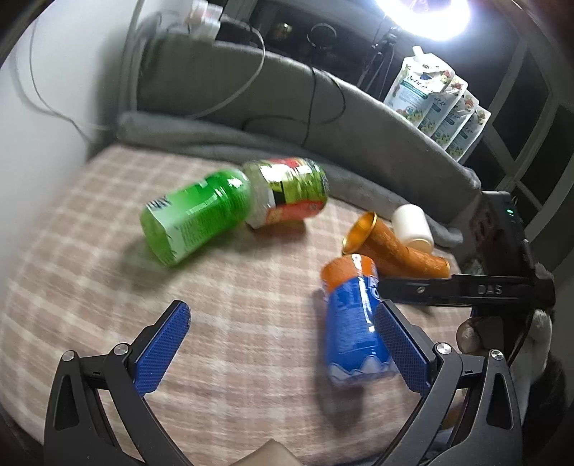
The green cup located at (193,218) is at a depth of 178 mm.
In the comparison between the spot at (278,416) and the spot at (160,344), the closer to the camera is the spot at (160,344).
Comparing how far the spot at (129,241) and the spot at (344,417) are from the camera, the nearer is the spot at (344,417).
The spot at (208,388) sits 138 mm from the camera.
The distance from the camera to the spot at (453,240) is 454 mm.
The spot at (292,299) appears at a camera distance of 228 mm.
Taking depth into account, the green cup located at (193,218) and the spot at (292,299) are 129 mm apart.
